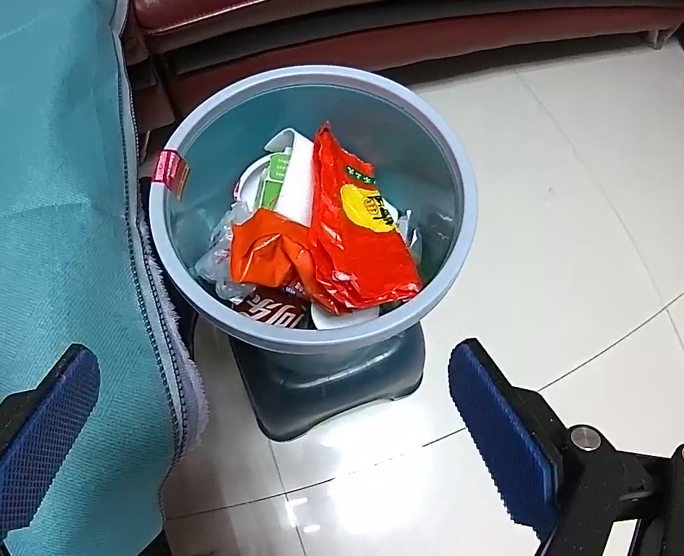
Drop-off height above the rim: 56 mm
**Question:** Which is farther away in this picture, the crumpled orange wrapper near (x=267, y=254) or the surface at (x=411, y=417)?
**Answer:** surface at (x=411, y=417)

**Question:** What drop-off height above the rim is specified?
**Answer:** 56 mm

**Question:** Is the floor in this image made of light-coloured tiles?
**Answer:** Yes, the floor is covered with light-coloured tiles.

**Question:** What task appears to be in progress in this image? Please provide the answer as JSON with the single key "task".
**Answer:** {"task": "putting rubbish into a bin"}

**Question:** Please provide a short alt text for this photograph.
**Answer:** A gripper is positioned above a round container of discarded packaging on a tiled floor.

